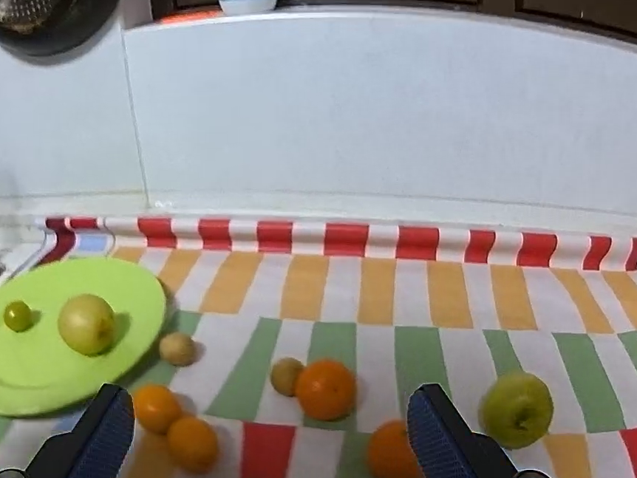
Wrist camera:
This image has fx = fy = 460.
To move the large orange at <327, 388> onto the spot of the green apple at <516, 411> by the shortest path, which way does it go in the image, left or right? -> right
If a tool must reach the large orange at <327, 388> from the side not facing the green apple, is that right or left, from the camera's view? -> left
